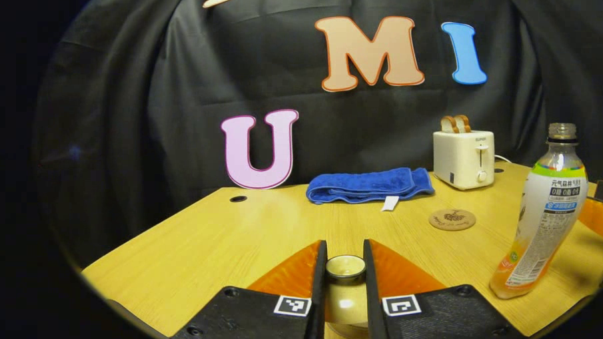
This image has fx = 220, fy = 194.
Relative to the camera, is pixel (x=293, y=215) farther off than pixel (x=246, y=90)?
No.
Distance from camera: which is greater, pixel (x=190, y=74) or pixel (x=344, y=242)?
Pixel (x=190, y=74).
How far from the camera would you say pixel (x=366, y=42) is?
About 55.2 cm.
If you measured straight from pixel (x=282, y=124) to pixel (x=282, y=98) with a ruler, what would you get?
About 10.0 cm.
